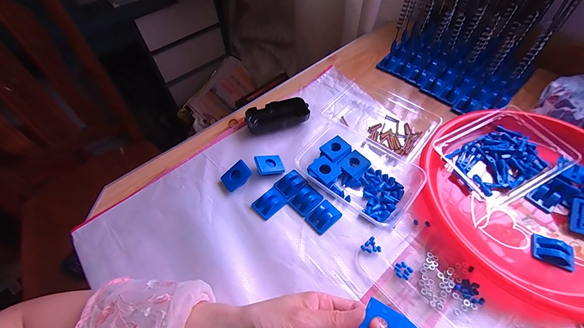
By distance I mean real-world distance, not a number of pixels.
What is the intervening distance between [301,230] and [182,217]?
0.565 feet

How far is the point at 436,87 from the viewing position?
535 mm

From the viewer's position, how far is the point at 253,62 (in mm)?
1231

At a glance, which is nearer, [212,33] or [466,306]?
[466,306]

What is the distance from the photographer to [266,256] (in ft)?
1.184

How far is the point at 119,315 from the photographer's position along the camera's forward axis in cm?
25.5

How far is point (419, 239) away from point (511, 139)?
23.7cm

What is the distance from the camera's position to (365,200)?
0.406 metres

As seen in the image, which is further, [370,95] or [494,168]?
[370,95]

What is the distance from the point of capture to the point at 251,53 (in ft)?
4.001

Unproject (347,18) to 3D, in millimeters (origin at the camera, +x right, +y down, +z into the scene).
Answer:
(156, -411, 772)

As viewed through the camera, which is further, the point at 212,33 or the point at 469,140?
the point at 212,33

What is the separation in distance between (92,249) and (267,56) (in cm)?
98.7

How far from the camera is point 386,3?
64.2 cm

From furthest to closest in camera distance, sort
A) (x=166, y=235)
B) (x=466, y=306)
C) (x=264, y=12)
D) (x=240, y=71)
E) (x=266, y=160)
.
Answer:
(x=240, y=71)
(x=264, y=12)
(x=266, y=160)
(x=166, y=235)
(x=466, y=306)

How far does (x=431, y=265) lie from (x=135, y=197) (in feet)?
1.416

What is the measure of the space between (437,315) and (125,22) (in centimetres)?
112.8

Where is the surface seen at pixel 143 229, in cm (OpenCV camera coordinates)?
(-21.0, 9.3, 38.8)

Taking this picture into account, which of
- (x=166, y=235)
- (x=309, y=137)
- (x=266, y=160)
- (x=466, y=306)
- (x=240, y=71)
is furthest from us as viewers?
(x=240, y=71)

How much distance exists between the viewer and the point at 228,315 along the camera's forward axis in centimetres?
26.1

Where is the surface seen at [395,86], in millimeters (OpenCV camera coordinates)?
(211, -158, 557)

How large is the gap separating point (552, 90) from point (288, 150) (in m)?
0.447

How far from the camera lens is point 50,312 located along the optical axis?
0.284 metres
